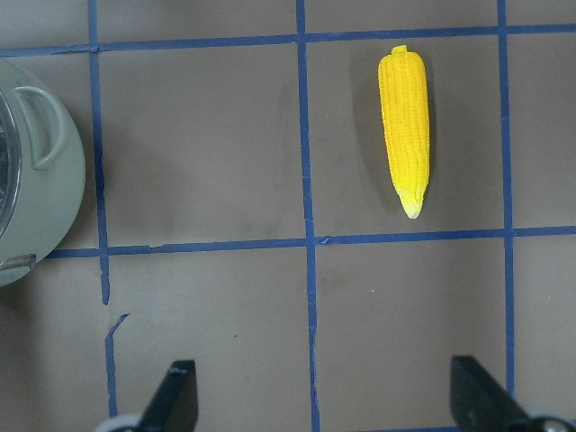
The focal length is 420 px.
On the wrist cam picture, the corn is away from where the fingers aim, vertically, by 11.5 cm up.
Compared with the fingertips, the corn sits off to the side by 11.0 cm to the right.
